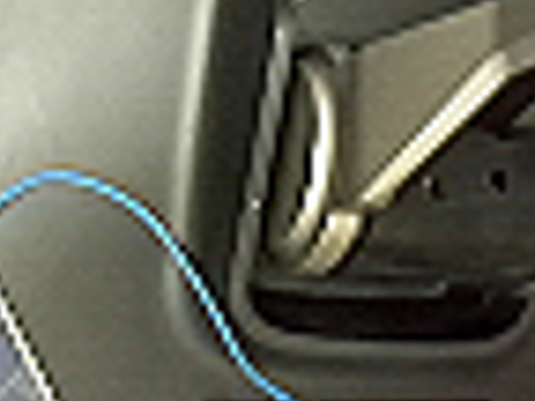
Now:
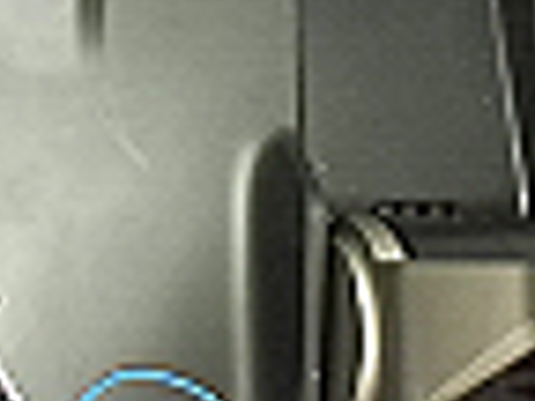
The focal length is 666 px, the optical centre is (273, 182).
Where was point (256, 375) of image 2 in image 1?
[196, 195]
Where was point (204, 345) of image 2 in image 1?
[144, 160]
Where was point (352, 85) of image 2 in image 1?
out of view
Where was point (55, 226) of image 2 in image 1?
out of view
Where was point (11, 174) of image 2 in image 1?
out of view
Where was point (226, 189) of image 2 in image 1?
out of view
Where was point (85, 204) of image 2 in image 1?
out of view
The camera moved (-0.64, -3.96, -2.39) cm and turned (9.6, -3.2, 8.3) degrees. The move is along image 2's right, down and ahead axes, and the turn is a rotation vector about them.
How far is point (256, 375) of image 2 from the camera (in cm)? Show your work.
Same point in image 1: (196, 195)
Lens distortion: small
Corrected for the turn = (196, 195) rotated by (-9.6, 3.2, -8.3) degrees = (243, 316)
Disparity in y = 316 − 375 = -59 px
Pixels from centre = 316 − 182 = 134 px
Depth = (focal length × move down − pixels from centre × move ahead) ÷ disparity = (666 × (-3.96) − 134 × (-2.39)) ÷ (-59) = (-2637.36 − (-320.26)) ÷ (-59) = -2317.1 ÷ (-59) = 39.3 cm
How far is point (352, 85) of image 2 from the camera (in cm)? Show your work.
Same point in image 1: out of view, so can't triangulate
Depth ≈ 48.5 cm
